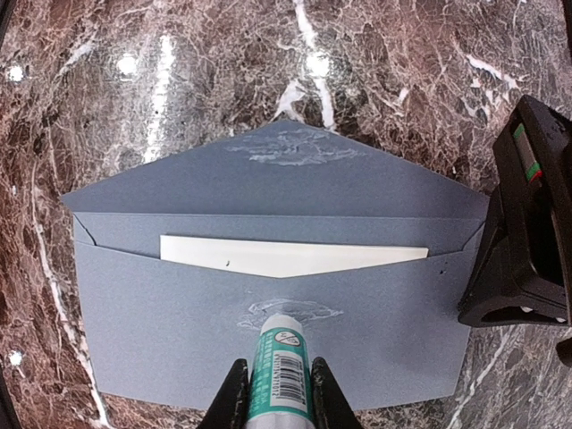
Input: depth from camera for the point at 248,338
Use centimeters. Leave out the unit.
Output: 14.2
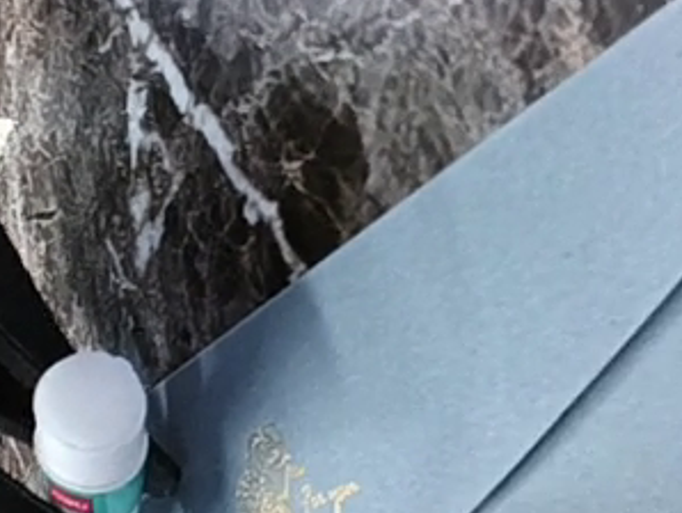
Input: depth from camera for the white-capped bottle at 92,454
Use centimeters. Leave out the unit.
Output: 11.4
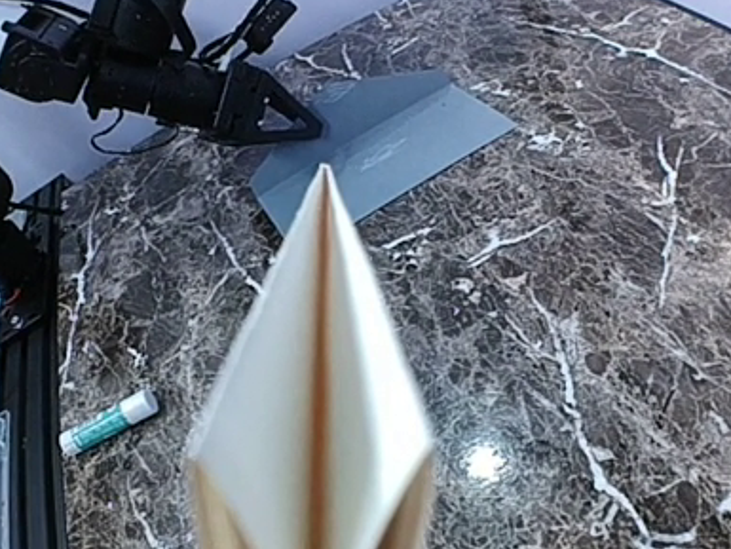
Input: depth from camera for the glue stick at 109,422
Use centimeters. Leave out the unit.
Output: 44.1
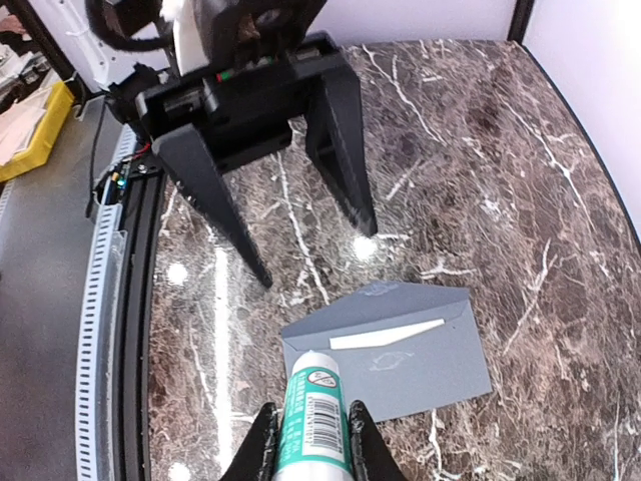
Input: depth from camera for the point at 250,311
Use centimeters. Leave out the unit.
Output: 39.5
